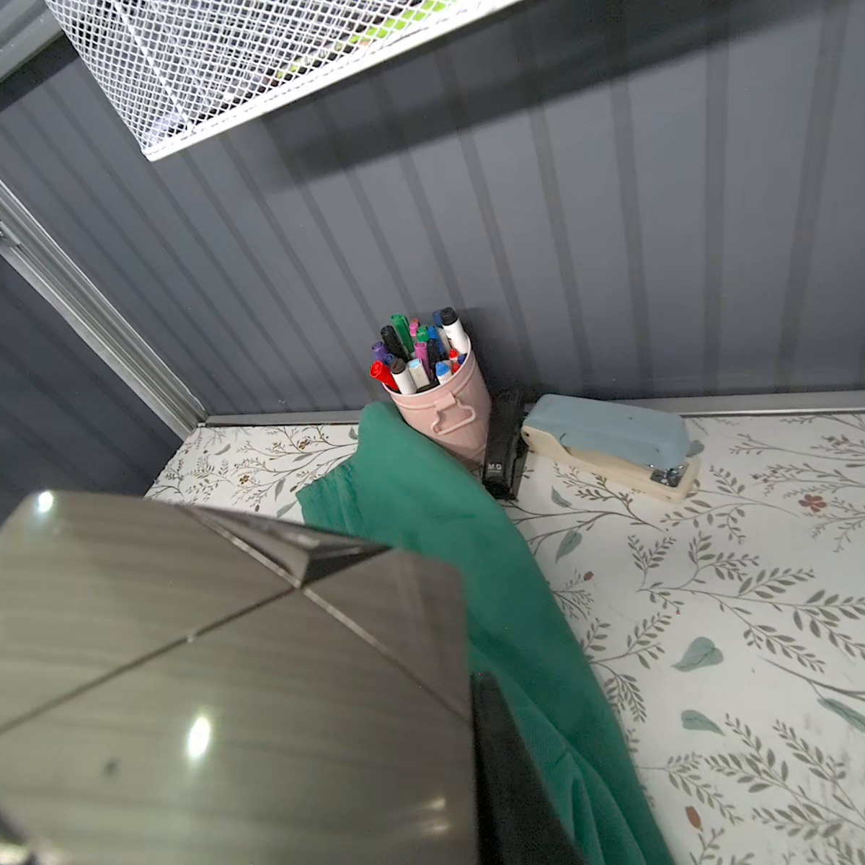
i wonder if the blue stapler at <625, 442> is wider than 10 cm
no
